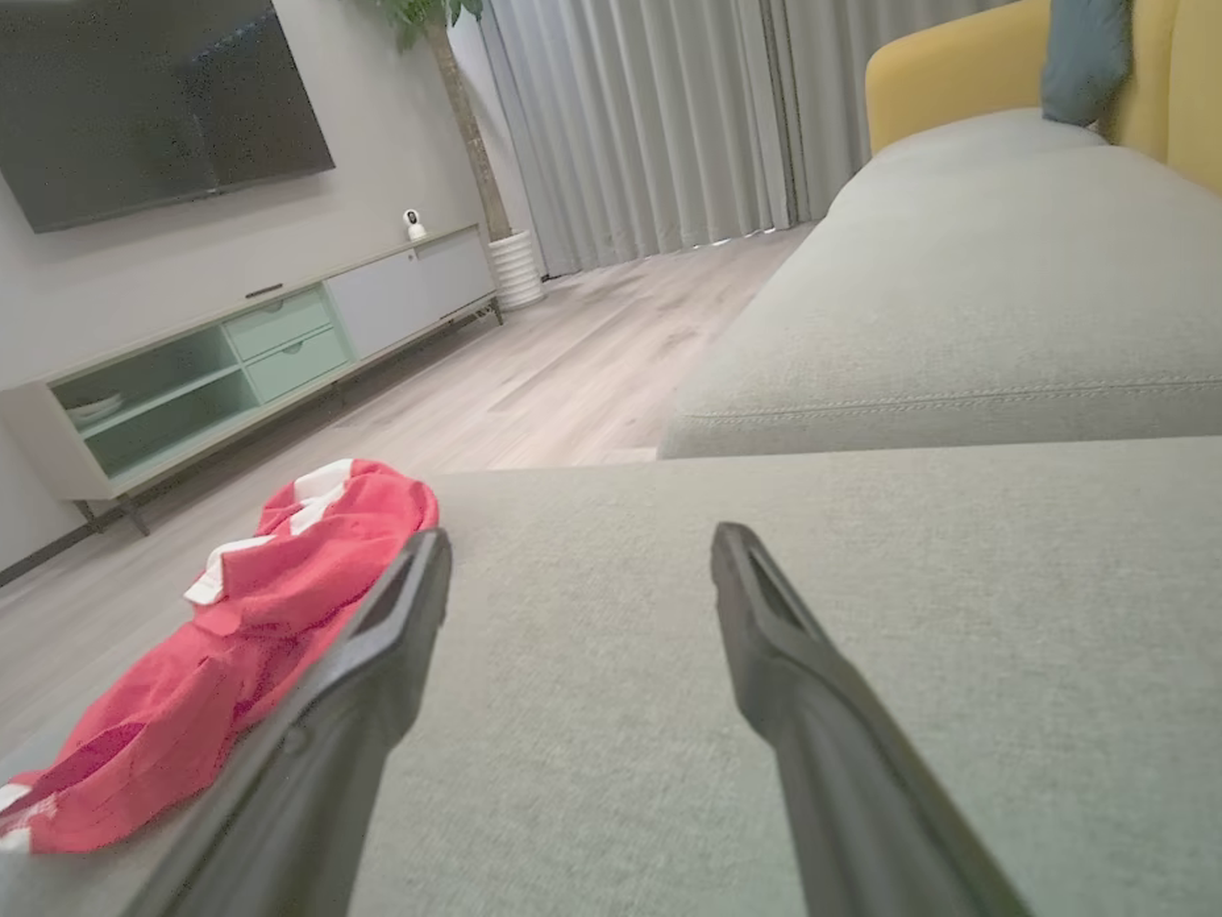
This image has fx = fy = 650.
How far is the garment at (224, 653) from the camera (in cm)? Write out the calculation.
True size ~ 25.8 cm
Endpoints: (42, 851), (393, 471)
Size in pixels = sqrt((393 - 42)**2 + (851 - 471)**2) = 517 px
Depth = focal length * true size / size in pixels = 650 * 25.8 / 517 = 32.4 cm
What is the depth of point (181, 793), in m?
0.268
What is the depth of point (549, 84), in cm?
363.5
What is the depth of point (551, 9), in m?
3.443
